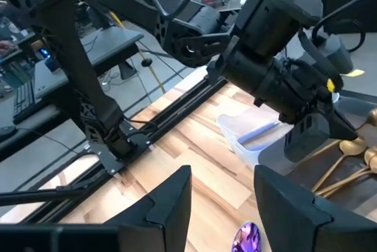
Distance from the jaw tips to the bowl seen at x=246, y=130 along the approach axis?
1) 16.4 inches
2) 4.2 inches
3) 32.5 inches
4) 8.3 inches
1)
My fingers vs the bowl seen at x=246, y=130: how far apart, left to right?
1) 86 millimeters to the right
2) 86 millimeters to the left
1)
